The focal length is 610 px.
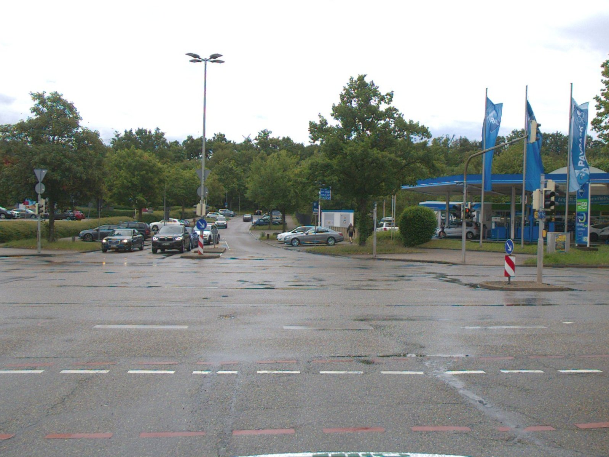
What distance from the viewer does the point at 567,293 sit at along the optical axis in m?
16.3

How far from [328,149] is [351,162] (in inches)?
68.1

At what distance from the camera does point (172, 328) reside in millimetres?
9796

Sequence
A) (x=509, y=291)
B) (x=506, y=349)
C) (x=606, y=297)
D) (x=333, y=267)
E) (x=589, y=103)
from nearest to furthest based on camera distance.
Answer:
(x=506, y=349), (x=606, y=297), (x=509, y=291), (x=333, y=267), (x=589, y=103)

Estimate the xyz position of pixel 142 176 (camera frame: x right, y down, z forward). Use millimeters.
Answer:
(-16250, -5028, 62616)

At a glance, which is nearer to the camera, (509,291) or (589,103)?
(509,291)

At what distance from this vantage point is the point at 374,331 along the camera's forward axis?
9787 millimetres

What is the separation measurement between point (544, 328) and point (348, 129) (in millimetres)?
34125

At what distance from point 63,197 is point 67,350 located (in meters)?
34.6

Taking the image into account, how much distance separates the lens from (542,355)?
311 inches

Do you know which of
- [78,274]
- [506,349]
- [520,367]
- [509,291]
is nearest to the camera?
[520,367]

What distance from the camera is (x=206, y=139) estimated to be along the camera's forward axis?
1320 inches

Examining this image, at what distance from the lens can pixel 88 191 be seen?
137ft

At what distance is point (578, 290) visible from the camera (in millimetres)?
17426

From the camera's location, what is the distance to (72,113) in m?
41.4

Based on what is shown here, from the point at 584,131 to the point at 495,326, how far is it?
32710mm

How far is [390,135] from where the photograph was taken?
39.8 m

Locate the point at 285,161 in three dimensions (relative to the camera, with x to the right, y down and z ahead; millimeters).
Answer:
(-2015, -6943, 66633)

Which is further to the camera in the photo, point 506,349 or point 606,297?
point 606,297

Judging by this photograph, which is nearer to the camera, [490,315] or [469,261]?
[490,315]

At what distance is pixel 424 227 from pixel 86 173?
23410mm

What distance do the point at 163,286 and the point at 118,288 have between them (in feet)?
4.04

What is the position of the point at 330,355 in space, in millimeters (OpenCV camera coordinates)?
(346, 1573, 7992)
